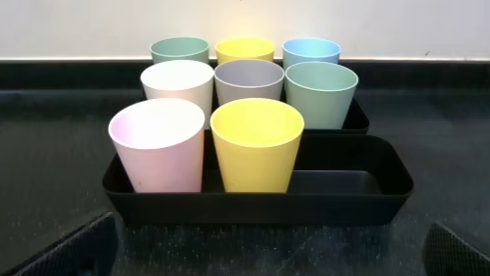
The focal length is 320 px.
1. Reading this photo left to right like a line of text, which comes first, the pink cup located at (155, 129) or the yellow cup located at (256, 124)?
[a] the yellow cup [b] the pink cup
[b] the pink cup
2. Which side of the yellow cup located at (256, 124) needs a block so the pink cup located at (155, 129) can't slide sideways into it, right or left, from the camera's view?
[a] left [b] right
[a] left
